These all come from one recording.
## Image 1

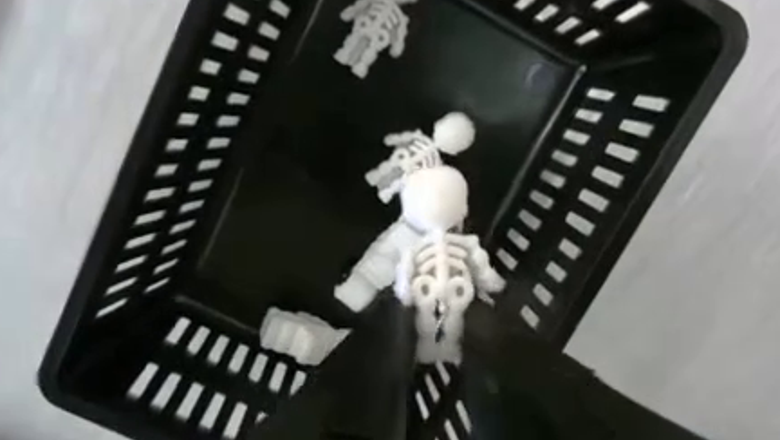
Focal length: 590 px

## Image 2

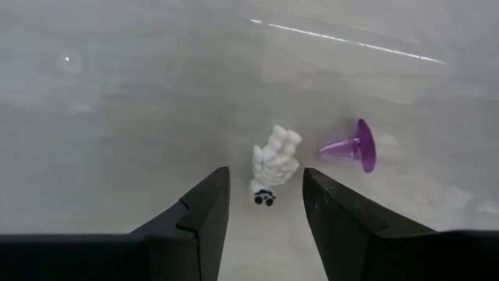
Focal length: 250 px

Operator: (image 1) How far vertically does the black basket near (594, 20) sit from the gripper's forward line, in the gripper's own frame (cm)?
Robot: 5.3 cm up.
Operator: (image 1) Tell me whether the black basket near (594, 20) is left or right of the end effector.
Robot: Pretty sure it's right.
